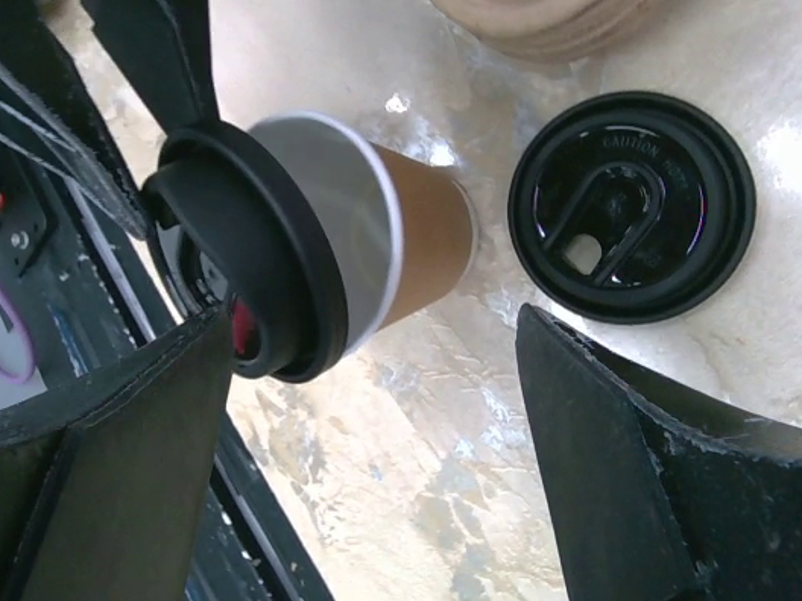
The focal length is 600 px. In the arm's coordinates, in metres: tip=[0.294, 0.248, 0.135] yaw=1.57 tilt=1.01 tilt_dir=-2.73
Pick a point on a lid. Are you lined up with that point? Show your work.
Lid: at (631, 201)
Spot straight below the gripper: (534, 291)
Offset right in the image ≈ 0.043 m
Offset up in the image ≈ 0.035 m
Image right, in the arm's axes = (cos(yaw), sin(yaw)) = (cos(1.57), sin(1.57)) = (0.001, 1.000)
Image up, in the arm's axes = (-sin(yaw), cos(yaw)) = (-1.000, 0.001)
Move = offset right * image right + offset up * image up = 0.043 * (0.001, 1.000) + 0.035 * (-1.000, 0.001) = (-0.035, 0.043) m
Target = tip + move = (0.294, 0.248) + (-0.035, 0.043) = (0.259, 0.291) m
Distance to move = sqrt((-0.035)^2 + 0.043^2) = 0.055 m
Lined up (within 0.02 m)? 0.055 >= 0.02, so no
